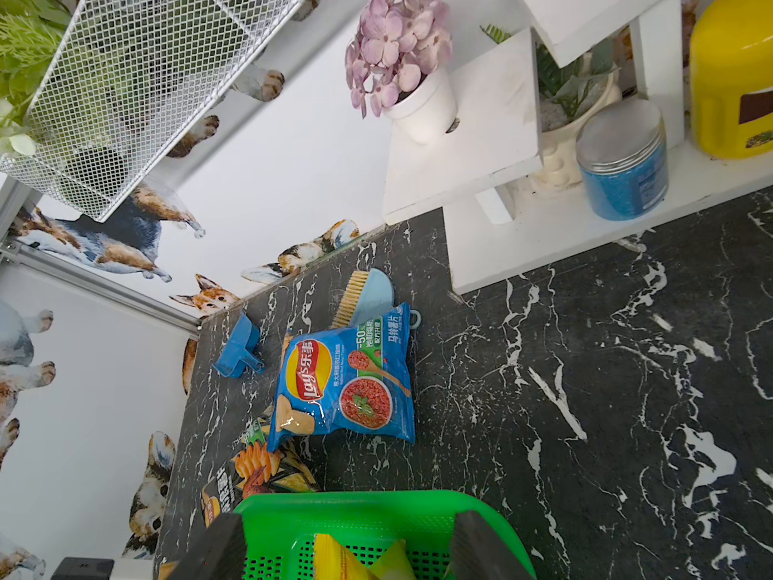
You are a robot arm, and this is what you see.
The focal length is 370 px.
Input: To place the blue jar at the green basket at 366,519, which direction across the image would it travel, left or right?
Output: left
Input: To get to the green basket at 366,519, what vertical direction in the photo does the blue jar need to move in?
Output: down
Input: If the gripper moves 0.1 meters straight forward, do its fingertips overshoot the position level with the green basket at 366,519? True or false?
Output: false
